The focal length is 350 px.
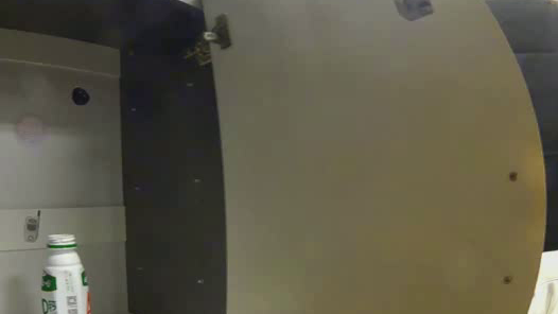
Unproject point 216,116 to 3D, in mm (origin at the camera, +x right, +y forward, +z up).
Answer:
(-82, 450, 62)

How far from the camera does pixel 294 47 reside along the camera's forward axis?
1.267 ft

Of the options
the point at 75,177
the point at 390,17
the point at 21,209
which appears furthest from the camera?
the point at 75,177

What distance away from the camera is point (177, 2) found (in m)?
0.437

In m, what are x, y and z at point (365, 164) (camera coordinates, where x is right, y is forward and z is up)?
(0.089, 0.339, -0.007)

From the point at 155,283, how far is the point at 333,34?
1.639 ft

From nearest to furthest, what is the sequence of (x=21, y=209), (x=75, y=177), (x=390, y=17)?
(x=390, y=17) < (x=21, y=209) < (x=75, y=177)

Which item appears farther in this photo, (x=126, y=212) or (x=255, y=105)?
(x=126, y=212)

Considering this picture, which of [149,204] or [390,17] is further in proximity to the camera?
[149,204]

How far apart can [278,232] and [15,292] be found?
421 millimetres

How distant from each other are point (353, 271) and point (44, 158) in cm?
50.5

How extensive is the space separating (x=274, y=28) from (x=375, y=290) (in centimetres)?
34.9

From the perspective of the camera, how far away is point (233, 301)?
40.0 cm

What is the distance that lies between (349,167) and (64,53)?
1.804ft

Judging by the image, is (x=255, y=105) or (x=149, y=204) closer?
(x=255, y=105)

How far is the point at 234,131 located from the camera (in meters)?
0.429

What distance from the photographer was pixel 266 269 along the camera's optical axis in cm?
38.4

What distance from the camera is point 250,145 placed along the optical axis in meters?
0.413

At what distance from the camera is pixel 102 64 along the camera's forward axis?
588 mm

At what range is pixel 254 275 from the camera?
39.2 centimetres

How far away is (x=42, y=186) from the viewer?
0.453 m

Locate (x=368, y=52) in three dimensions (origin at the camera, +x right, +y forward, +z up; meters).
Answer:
(0.104, 0.339, 0.121)

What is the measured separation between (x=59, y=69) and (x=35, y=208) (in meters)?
0.304
